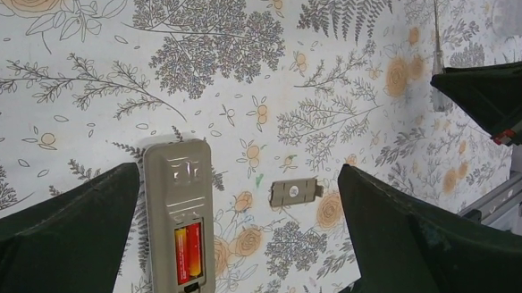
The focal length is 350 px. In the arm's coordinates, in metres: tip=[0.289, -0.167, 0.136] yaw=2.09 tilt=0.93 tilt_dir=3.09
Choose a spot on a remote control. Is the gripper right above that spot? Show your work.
Remote control: at (176, 182)
Spot straight below the gripper: (141, 138)
Offset right in the image: about 0.016 m
Offset up in the image: about -0.030 m
Image right, in the arm's axes = (cos(yaw), sin(yaw)) = (cos(2.09), sin(2.09)) = (-0.496, 0.868)
Image up, in the arm's axes = (-sin(yaw), cos(yaw)) = (-0.868, -0.496)
Move = offset right * image right + offset up * image up = 0.016 * (-0.496, 0.868) + (-0.030) * (-0.868, -0.496) = (0.018, 0.029) m
Target = tip + move = (0.289, -0.167) + (0.018, 0.029) = (0.307, -0.138) m
Distance to move = sqrt(0.018^2 + 0.029^2) = 0.034 m
Lined up (within 0.02 m)? 0.034 >= 0.02, so no
